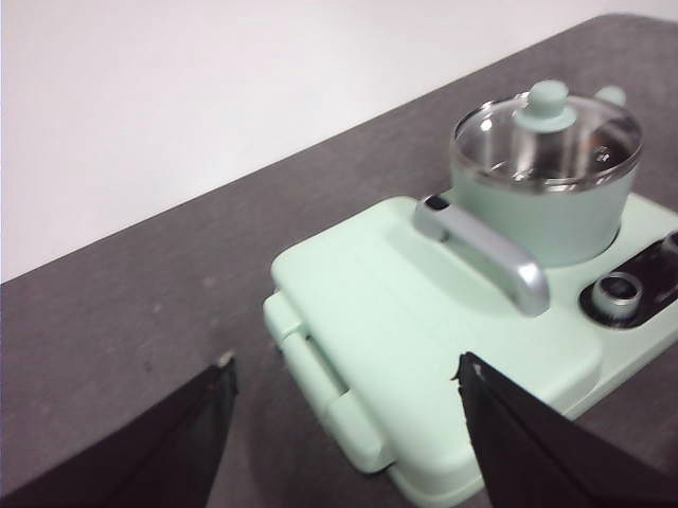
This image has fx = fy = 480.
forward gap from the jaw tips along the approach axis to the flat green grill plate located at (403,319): 23.0 centimeters
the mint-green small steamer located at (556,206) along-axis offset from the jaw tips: 26.5 centimeters
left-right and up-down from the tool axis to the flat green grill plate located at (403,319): 4.3 centimeters to the right, then 10.8 centimeters down
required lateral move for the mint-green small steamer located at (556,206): right
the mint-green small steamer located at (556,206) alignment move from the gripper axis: 16.4 centimeters to the right, then 2.7 centimeters down
